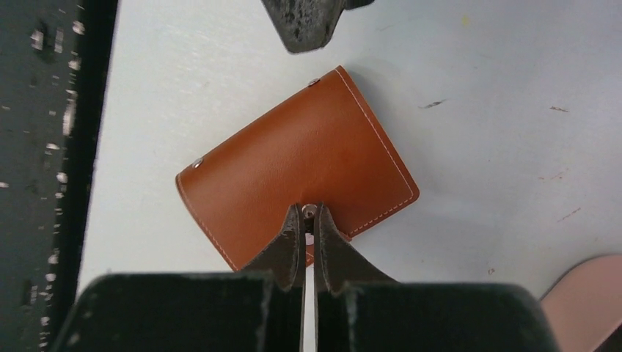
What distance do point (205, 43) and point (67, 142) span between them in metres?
0.093

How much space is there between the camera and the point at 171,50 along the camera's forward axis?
0.160m

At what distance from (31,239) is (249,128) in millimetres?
149

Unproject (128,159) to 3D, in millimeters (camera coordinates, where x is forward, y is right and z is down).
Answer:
(175, -103, -9)

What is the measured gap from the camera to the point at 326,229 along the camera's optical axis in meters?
0.112

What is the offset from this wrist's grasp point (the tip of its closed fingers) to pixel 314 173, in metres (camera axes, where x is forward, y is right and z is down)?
(0.006, 0.002, -0.018)

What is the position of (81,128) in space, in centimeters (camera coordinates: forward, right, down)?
(17.0, -12.6, -2.6)

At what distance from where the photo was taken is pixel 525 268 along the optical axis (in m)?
0.203

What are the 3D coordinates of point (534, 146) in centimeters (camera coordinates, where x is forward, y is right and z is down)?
(18.0, 12.7, -1.7)

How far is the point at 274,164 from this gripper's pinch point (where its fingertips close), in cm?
2.9

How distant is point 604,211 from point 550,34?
0.115 meters

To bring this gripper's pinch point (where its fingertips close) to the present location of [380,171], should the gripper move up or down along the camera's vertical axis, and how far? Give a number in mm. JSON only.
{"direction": "up", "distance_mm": 19}

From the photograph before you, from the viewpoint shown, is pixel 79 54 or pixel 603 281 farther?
pixel 603 281

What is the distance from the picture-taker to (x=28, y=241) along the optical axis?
185mm

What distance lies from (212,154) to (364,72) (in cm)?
9.0

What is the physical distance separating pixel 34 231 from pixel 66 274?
0.106 ft

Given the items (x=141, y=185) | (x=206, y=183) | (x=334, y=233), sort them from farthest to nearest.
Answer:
(x=141, y=185) > (x=206, y=183) > (x=334, y=233)

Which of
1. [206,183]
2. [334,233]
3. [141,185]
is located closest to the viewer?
[334,233]

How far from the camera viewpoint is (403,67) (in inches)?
6.52

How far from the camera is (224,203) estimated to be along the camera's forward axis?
0.522 ft

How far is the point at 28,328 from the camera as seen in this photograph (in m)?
0.201

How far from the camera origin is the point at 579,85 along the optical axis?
171mm

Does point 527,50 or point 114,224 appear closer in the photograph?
point 527,50

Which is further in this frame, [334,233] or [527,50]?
[527,50]

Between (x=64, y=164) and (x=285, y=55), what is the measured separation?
13.6cm

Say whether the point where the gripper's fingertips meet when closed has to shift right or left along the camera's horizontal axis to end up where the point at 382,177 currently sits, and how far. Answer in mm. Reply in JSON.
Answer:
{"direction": "right", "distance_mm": 35}

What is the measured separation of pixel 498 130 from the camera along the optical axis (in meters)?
0.177
